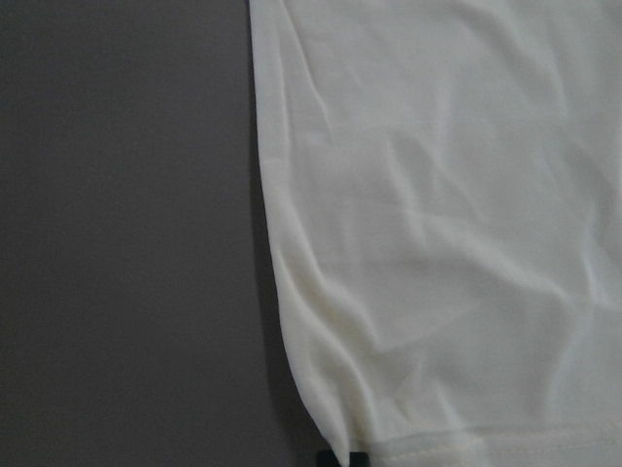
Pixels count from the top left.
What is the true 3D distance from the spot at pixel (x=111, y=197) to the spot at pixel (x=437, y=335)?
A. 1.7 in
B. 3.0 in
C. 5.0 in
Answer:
C
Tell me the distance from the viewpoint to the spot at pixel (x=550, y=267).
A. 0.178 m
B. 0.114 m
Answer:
A
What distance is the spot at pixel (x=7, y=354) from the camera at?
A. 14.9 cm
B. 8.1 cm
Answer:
A
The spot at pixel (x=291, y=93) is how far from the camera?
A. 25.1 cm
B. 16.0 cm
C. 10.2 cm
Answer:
B
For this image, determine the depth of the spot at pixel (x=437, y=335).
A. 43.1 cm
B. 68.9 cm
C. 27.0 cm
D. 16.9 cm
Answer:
D
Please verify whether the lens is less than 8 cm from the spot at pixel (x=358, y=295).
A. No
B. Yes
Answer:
A
